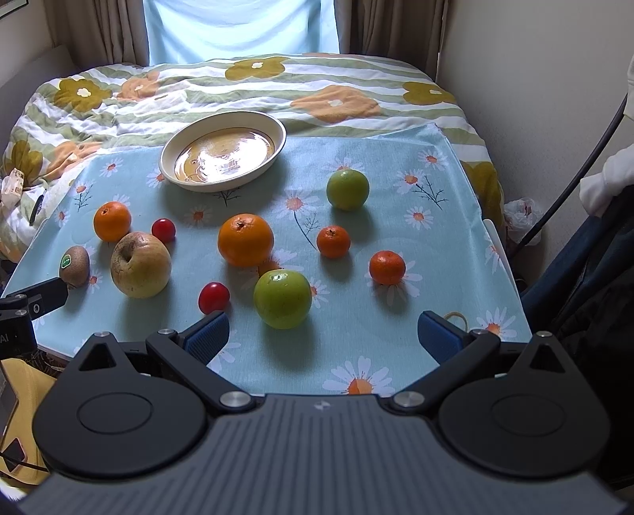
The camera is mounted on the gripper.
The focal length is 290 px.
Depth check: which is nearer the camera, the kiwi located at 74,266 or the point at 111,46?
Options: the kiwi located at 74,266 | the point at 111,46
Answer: the kiwi located at 74,266
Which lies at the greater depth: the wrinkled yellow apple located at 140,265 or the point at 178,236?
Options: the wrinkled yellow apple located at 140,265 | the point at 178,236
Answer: the point at 178,236
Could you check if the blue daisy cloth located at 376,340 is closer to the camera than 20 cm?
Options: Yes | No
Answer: No
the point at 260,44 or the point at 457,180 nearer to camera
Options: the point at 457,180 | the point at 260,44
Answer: the point at 457,180
